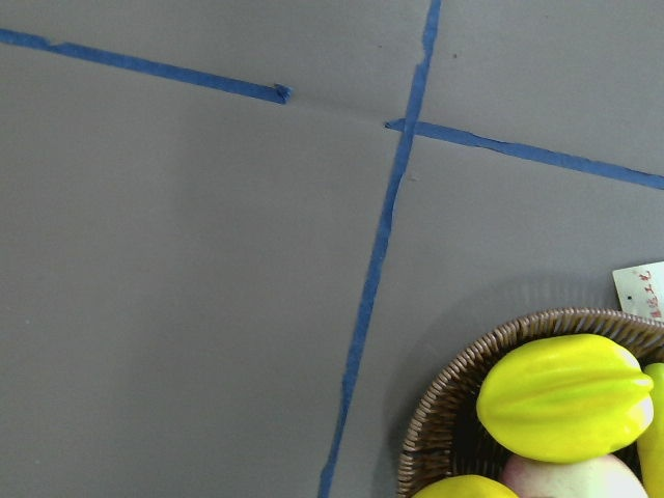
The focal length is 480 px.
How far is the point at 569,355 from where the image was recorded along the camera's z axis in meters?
0.295

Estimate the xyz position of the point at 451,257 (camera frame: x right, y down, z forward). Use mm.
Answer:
(85, 7, 346)

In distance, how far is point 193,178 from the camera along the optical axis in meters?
0.345

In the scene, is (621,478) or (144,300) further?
(144,300)

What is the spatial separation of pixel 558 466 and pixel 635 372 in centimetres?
7.2

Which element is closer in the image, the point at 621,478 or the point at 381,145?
the point at 621,478

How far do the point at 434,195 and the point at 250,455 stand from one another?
0.749 feet

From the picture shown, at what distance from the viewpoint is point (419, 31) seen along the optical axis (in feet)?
1.146

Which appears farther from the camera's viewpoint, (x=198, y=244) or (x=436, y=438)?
(x=198, y=244)

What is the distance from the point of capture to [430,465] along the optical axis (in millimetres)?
314

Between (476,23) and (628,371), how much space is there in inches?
10.09

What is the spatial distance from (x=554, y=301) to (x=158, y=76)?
1.080 feet

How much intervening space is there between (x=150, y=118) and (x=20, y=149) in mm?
97

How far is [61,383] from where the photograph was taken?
13.46 inches

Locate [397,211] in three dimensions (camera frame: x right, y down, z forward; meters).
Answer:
(0.047, -0.026, 0.346)

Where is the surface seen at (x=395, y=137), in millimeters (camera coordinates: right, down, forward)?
(45, -80, 347)

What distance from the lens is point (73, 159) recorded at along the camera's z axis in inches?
13.58

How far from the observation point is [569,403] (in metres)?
0.278

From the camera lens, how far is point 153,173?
0.345 meters

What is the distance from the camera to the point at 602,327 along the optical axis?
1.009 feet

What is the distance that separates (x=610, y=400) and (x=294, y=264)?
0.215 metres
